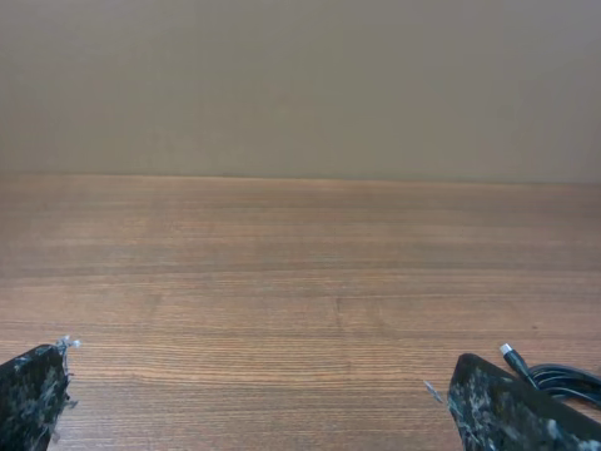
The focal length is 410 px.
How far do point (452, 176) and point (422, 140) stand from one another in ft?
0.266

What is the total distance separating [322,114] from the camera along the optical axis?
588 millimetres

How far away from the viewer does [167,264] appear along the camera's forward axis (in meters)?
0.413

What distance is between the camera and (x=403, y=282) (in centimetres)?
42.0

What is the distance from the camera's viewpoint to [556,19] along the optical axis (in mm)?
554

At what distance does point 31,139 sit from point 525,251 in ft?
2.222

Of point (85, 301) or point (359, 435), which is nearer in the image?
point (359, 435)

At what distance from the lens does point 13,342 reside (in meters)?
0.306

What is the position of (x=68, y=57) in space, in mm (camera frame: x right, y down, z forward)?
(-312, -226, 515)

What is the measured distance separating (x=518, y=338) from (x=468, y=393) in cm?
31.4

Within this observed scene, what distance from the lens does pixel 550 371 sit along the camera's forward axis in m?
0.323

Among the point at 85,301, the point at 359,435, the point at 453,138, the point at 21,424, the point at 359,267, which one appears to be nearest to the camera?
the point at 21,424

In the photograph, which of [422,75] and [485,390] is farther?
[422,75]

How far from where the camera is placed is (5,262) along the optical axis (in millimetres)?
394

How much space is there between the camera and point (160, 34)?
514 mm

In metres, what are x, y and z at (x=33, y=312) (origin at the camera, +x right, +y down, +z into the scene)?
(-0.236, 0.077, 0.336)

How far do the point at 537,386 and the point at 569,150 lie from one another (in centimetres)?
47.5

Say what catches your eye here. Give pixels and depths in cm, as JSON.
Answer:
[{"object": "plain beige wall", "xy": [263, 87], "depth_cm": 56.1}]
